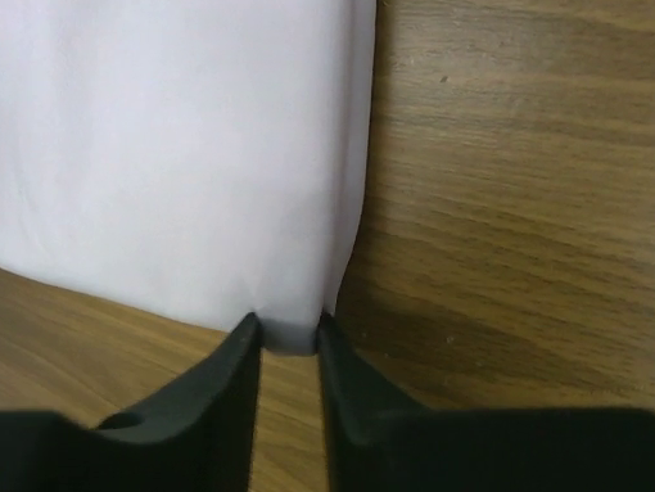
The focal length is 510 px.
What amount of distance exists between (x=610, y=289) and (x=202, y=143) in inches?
4.43

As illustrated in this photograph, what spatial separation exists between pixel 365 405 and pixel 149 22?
0.413ft

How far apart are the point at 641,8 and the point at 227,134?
0.099 m

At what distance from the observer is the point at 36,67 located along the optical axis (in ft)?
0.564

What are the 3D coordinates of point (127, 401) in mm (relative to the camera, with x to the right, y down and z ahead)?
(-88, 69, 217)

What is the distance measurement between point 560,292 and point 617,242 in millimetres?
17

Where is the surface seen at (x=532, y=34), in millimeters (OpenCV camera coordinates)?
(45, -46, 112)

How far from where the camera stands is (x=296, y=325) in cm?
14.3

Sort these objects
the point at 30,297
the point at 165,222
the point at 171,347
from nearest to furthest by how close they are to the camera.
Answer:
the point at 165,222
the point at 171,347
the point at 30,297

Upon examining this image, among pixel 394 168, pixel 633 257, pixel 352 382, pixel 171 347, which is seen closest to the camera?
pixel 352 382

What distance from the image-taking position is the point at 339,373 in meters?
0.097

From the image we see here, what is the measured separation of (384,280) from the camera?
0.143m

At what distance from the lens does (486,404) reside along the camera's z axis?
138mm

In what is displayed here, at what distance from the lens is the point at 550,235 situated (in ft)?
0.394

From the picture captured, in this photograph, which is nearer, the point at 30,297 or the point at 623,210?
the point at 623,210

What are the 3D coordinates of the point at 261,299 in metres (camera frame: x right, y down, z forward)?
(-0.019, 0.016, 0.147)

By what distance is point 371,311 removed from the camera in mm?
148

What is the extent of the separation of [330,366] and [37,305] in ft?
0.625

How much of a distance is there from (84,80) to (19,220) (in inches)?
2.66

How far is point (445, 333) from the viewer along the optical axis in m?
0.139

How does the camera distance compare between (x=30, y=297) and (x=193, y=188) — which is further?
(x=30, y=297)

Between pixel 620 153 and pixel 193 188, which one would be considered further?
pixel 193 188

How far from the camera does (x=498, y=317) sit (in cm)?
13.0
